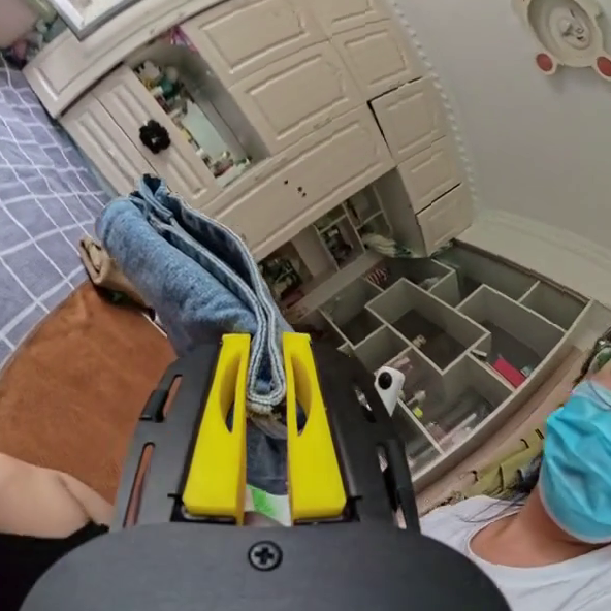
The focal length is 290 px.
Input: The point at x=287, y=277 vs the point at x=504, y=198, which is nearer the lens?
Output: the point at x=504, y=198
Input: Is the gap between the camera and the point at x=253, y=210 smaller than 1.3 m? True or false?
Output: false
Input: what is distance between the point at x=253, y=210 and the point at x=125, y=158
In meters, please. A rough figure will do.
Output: 1.4 m
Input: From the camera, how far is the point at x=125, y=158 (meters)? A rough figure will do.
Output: 2.3 m
